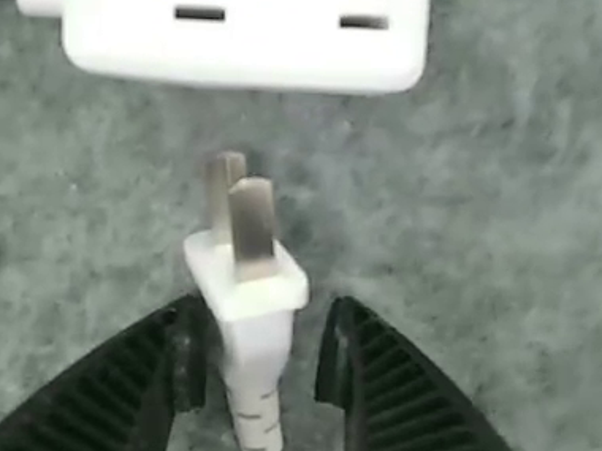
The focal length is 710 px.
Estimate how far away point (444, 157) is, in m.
0.123
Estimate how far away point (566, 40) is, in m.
0.122
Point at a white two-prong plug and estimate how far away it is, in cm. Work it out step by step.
Location: (249, 279)
Edge pixels: (214, 317), (307, 291)
Size in the image = sqrt((307 - 214)^2 + (317 - 291)^2) = 97 px
Actual size: about 1.4 cm
Distance = focal length * actual size / size in the image = 710 * 1.4 / 97 = 10.2 cm
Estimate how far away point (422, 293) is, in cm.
12.8
